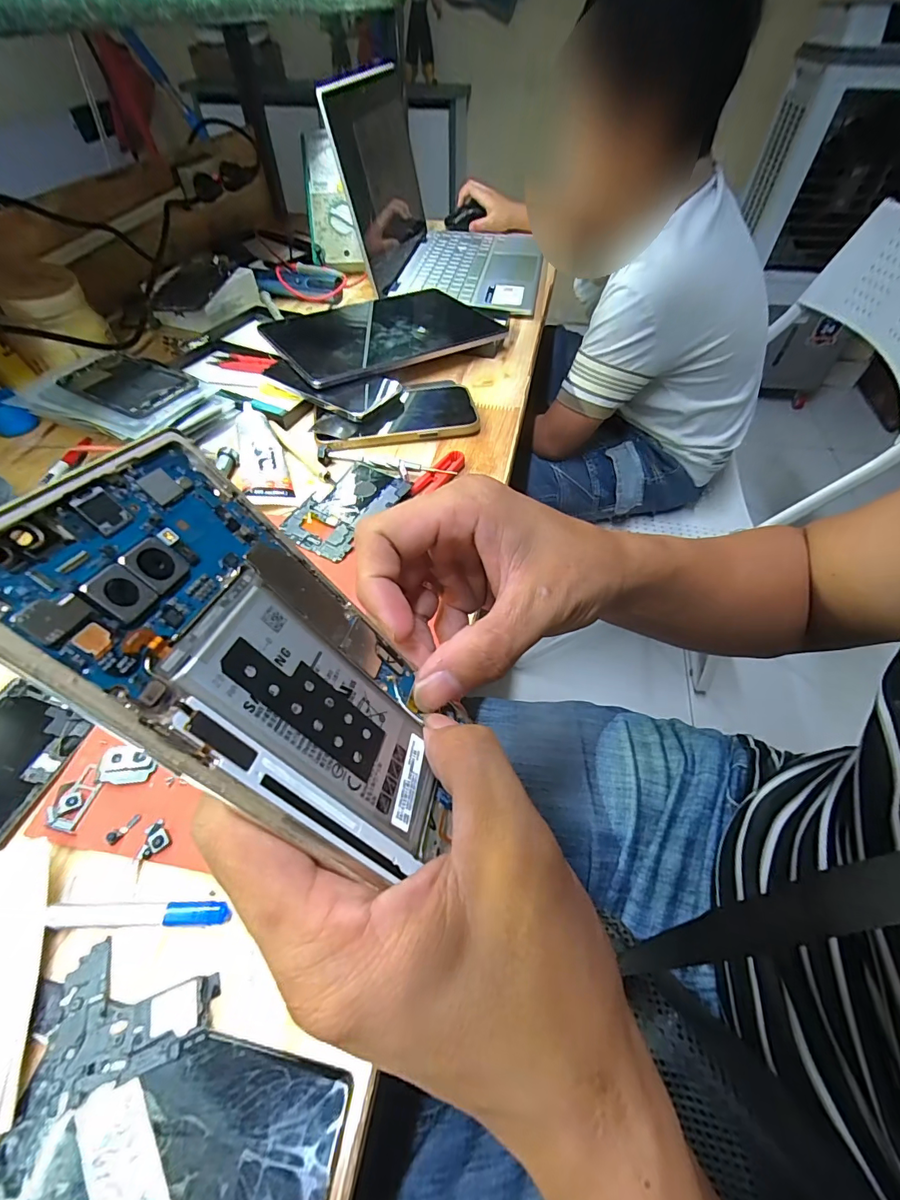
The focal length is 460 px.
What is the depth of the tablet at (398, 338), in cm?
54.2
